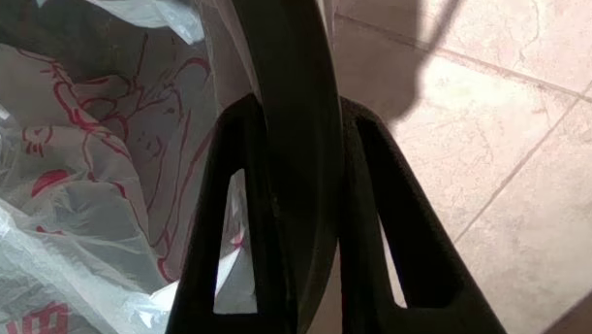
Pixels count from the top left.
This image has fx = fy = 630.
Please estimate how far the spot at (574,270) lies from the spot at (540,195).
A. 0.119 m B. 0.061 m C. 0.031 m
A
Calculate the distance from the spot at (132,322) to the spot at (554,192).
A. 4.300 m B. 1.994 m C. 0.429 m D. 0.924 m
C
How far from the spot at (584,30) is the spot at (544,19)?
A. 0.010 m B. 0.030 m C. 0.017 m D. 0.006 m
B
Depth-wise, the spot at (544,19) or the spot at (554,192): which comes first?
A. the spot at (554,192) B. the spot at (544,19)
B
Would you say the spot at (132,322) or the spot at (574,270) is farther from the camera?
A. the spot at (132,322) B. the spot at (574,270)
B
